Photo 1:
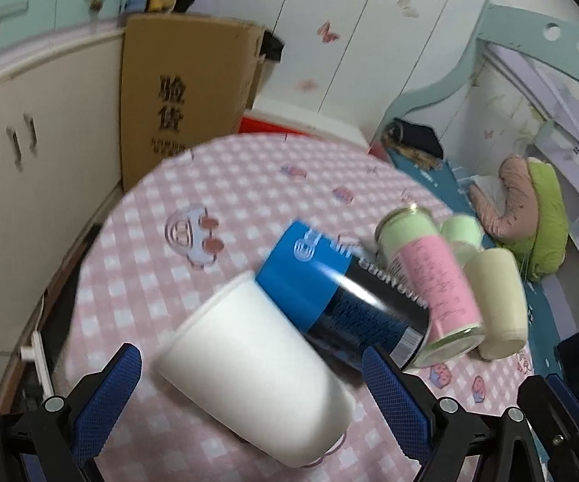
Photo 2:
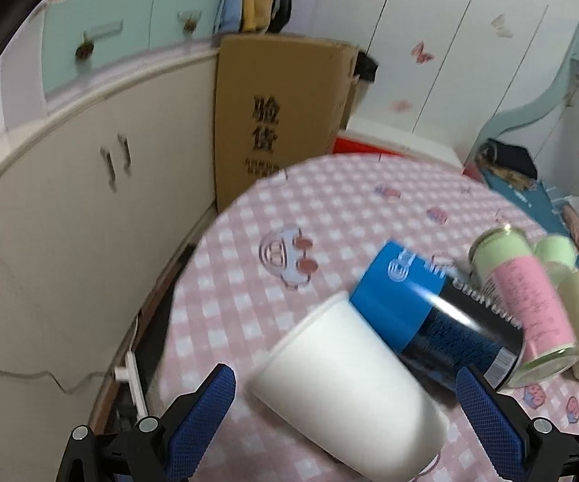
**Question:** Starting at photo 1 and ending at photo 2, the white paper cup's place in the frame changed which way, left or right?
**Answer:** right

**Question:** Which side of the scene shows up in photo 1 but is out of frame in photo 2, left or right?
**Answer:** right

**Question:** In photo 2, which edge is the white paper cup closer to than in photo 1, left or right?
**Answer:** right

